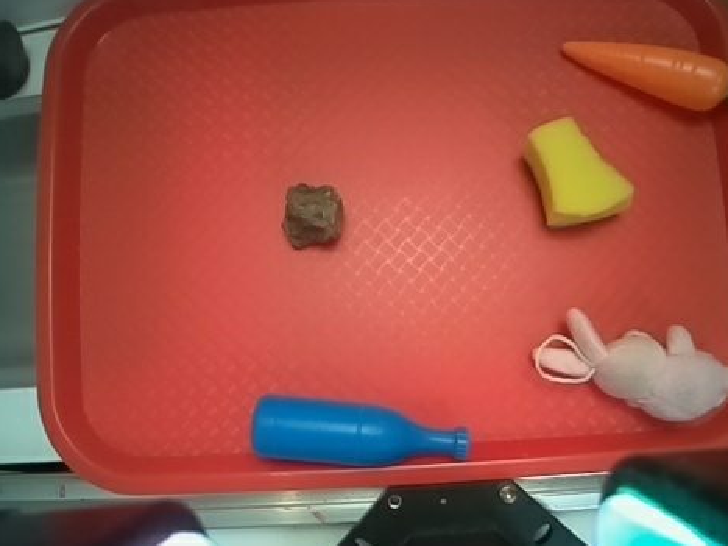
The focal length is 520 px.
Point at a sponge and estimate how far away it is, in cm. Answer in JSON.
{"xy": [577, 173], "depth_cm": 29.3}
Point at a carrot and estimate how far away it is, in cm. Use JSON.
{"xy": [652, 74], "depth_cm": 29.9}
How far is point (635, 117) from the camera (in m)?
0.312
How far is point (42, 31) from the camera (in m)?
0.323
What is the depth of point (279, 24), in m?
0.315
